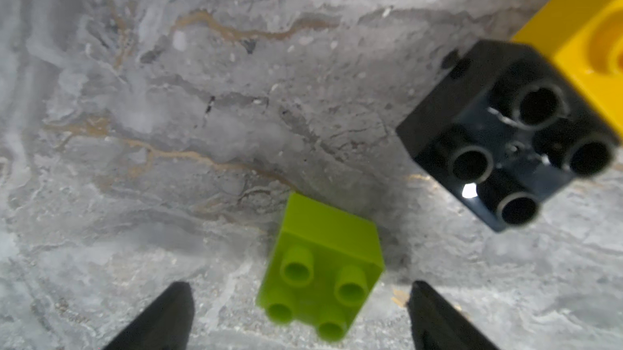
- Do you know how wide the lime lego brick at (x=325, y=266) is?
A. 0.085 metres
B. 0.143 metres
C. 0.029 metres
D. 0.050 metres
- C.
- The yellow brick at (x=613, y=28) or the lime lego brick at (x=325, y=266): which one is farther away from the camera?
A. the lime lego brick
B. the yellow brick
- A.
